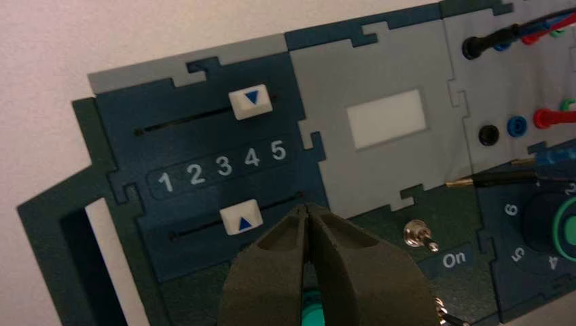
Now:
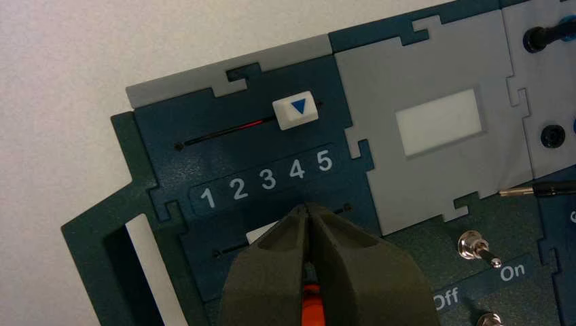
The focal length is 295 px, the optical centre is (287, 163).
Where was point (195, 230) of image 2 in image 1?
[152, 213]
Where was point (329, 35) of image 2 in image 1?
[285, 34]
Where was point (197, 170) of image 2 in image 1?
[156, 155]
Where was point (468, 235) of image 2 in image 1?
[413, 224]
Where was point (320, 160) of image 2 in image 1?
[274, 150]
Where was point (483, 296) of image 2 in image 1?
[427, 281]
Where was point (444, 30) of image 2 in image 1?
[391, 35]
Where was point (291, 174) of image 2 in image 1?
[247, 161]
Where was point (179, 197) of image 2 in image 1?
[138, 180]
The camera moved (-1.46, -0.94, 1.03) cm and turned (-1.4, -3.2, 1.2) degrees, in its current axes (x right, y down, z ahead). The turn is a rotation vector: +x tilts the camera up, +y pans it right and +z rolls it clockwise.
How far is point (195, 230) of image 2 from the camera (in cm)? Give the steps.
Same point in image 1: (152, 213)
Lens distortion: small
With the camera's turn undone = (152, 213) rotated by (1.4, 3.2, -1.2) degrees = (173, 207)
Shift in y = 207 - 230 = -23 px
Pixels from centre = 207 - 163 = 44 px
Depth = (focal length · move down - pixels from centre · move ahead) / shift = (295 · (-0.94) - 44 · 1.03) / (-23) = (-277.3 - 45.32) / (-23) = -322.62 / (-23) = 14.0 cm
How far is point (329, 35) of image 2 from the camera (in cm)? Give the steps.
Same point in image 1: (285, 34)
Lens distortion: small
With the camera's turn undone = (285, 34) rotated by (1.4, 3.2, -1.2) degrees = (299, 25)
Shift in x = 299 - 329 = -30 px
Pixels from centre = 299 - 287 = 12 px
Depth = (focal length · move right - pixels from centre · move ahead) / shift = (295 · (-1.46) - 12 · 1.03) / (-30) = (-430.7 - 12.36) / (-30) = -443.06 / (-30) = 14.8 cm
